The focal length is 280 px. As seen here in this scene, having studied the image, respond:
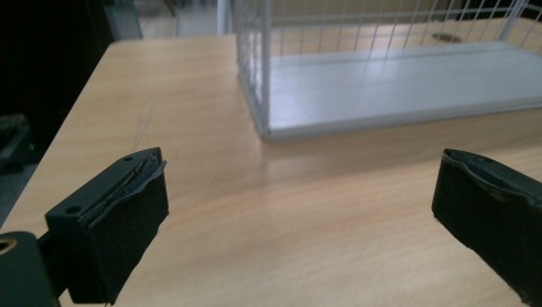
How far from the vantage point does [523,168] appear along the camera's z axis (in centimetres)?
24.7

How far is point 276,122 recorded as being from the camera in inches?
11.34

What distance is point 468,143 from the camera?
27.1 centimetres

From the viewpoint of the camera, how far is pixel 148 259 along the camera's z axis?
17.5cm
